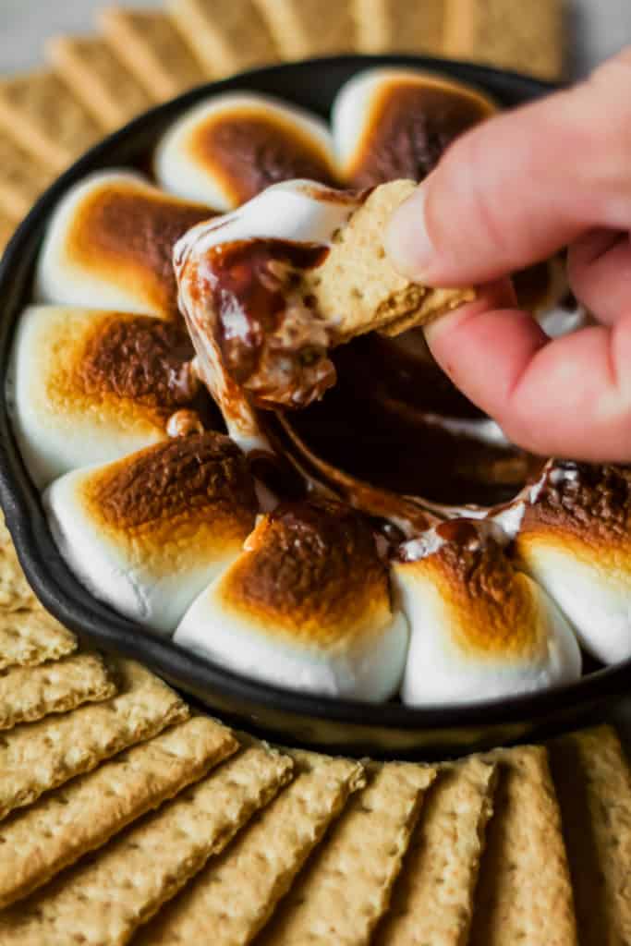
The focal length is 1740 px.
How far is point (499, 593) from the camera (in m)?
0.30
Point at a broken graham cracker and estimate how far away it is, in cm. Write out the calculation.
Position in the image: (372, 275)
Edge pixels: (361, 205), (382, 330)
Size in the image = √((382 - 361)² + (330 - 205)²) = 127 px
Actual size ≈ 2.2 cm
Distance from the camera = focal length × actual size / size in the image = 1740 × 2.2 / 127 = 30.1 cm
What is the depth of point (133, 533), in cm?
30.4
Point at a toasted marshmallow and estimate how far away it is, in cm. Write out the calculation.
Position in the image: (305, 607)
Edge pixels: (208, 588), (406, 630)
Size in the image = √((406 - 208)² + (630 - 588)²) = 202 px
Actual size ≈ 3.5 cm
Distance from the camera = focal length × actual size / size in the image = 1740 × 3.5 / 202 = 30.1 cm
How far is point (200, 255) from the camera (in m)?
0.30
